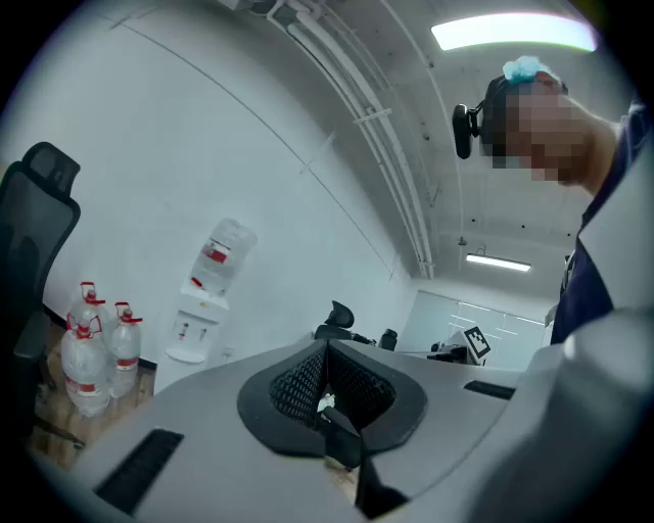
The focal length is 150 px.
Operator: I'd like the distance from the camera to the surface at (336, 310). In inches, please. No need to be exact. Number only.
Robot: 40
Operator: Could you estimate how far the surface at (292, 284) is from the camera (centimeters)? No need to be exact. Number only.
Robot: 139
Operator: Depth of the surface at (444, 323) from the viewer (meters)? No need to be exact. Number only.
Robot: 2.64
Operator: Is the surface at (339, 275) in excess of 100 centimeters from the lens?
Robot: yes
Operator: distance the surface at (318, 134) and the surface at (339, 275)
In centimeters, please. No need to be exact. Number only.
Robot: 155
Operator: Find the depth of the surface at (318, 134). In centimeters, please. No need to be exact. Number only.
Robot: 129
